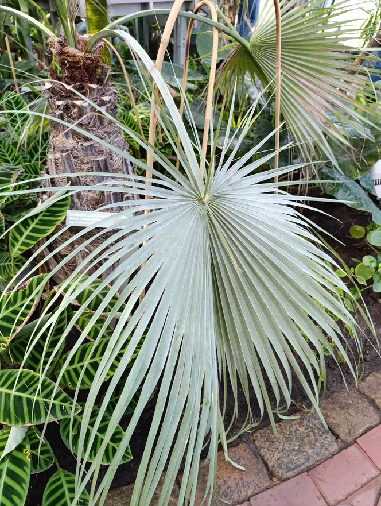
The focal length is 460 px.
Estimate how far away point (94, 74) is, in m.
1.26
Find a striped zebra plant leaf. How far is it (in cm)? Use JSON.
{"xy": [89, 363], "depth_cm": 112.0}
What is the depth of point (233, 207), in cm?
96.1
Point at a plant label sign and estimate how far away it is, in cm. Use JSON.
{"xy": [94, 219], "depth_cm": 124.1}
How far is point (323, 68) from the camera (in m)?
1.33
